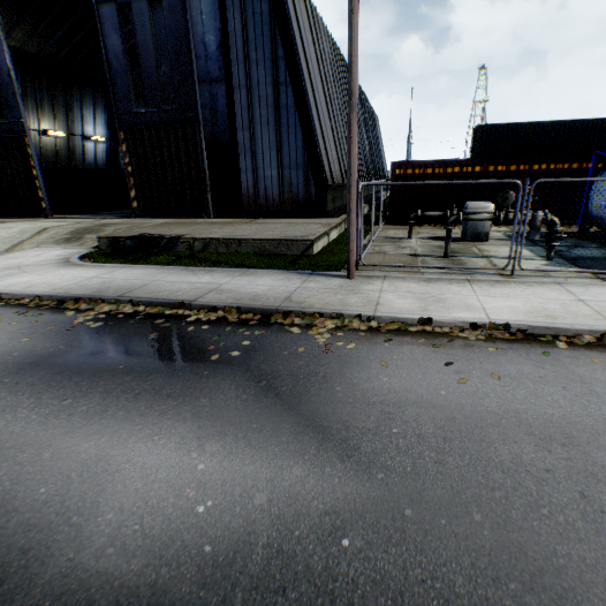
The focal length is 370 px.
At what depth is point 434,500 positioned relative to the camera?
2946mm

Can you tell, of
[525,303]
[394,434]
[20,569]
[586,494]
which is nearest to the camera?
[20,569]

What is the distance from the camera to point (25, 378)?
521cm

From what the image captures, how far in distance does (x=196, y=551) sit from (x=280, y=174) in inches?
669

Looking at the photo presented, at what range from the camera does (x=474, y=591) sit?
7.45 feet

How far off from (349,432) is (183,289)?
5.90m

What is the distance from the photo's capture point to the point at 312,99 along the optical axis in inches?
673

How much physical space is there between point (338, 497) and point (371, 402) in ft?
4.74

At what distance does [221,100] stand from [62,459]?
57.6 ft

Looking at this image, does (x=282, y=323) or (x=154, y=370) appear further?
(x=282, y=323)

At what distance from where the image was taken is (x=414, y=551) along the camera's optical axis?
2547mm

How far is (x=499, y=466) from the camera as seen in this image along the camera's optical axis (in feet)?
10.7

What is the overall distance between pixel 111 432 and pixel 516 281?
328 inches

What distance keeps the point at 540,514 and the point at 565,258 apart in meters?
9.84

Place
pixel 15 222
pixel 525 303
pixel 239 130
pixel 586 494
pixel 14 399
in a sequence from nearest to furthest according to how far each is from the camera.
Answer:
1. pixel 586 494
2. pixel 14 399
3. pixel 525 303
4. pixel 239 130
5. pixel 15 222

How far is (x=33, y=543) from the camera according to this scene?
2.78m

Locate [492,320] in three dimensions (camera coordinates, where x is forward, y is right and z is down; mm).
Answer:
(6058, 3186, 304)

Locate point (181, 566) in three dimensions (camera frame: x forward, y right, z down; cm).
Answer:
(254, -84, 183)

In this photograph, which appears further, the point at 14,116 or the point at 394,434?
the point at 14,116

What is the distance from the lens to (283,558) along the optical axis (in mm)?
2554

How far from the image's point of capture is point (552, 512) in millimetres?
2785

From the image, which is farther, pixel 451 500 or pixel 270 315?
pixel 270 315

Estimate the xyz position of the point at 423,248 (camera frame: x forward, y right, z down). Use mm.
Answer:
(12442, 4117, -1849)
